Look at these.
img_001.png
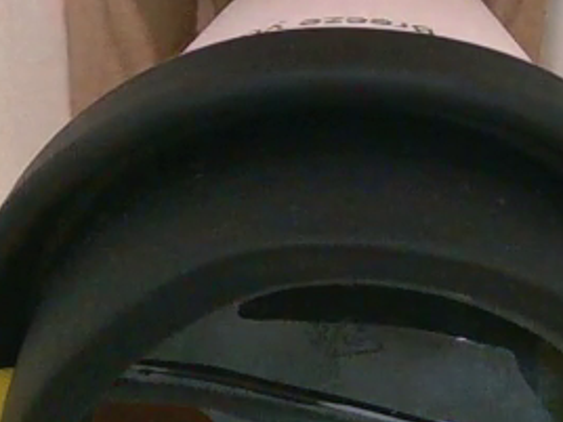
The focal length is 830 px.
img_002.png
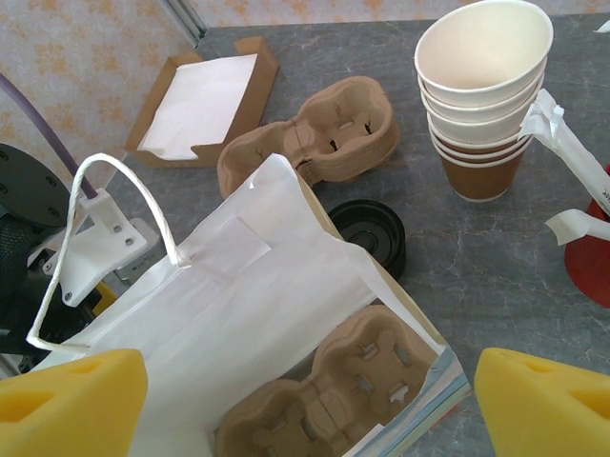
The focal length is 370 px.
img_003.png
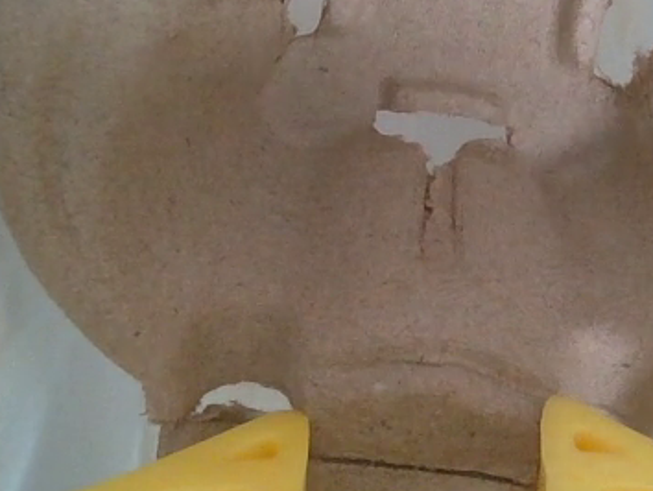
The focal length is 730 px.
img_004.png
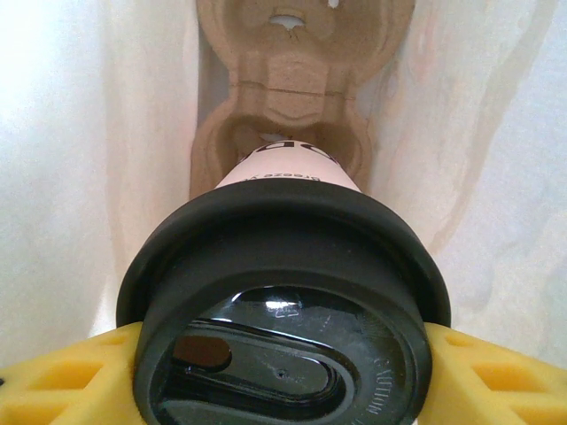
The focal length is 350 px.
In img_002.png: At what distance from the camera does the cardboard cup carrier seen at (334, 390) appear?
Looks like 328 millimeters.
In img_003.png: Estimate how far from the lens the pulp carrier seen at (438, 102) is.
109 millimeters or so.
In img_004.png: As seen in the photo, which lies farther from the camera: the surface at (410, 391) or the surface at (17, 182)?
The surface at (17, 182) is the more distant one.
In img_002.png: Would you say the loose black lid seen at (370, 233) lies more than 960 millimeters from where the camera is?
nope
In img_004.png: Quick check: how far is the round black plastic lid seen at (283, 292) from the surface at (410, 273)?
About 34 millimeters.
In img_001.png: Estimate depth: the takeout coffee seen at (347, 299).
Roughly 74 millimeters from the viewpoint.
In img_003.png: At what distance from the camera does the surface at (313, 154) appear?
Around 108 millimeters.
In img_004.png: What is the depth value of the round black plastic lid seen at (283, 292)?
Approximately 71 millimeters.
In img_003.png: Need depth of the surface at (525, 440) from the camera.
It's roughly 85 millimeters from the lens.
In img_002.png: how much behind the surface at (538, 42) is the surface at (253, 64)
by 341 millimeters
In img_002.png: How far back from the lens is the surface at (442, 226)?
Roughly 404 millimeters from the viewpoint.
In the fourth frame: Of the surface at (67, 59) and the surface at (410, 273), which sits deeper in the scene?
The surface at (67, 59), it's more distant.
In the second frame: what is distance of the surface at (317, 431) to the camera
318 millimeters.
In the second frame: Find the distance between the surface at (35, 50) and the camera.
603 millimeters, roughly.
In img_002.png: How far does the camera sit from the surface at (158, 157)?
Looks like 591 millimeters.
